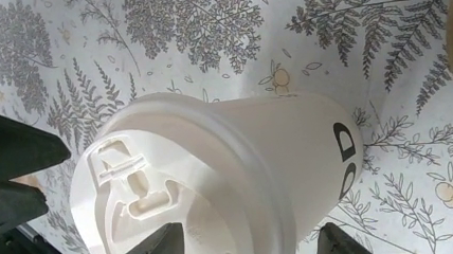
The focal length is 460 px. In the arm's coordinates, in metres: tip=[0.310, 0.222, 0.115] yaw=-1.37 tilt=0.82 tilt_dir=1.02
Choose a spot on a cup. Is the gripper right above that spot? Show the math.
Cup: at (239, 168)
Spot straight below the gripper: (249, 224)
Gap right in the picture ≈ 0.001 m
Gap up in the picture ≈ 0.021 m
Picture right, in the arm's axes = (cos(yaw), sin(yaw)) = (cos(-1.37), sin(-1.37)) = (0.199, -0.980)
Picture up, in the arm's axes = (-sin(yaw), cos(yaw)) = (0.980, 0.199)
Move = gap right × picture right + gap up × picture up = 0.001 × (0.199, -0.980) + 0.021 × (0.980, 0.199) = (0.021, 0.003) m
Goal = tip + move = (0.310, 0.222) + (0.021, 0.003) = (0.331, 0.225) m
Length of the move = √(0.021² + 0.003²) = 0.021 m
Lined up (within 0.02 m)? 0.021 ≥ 0.02, so no
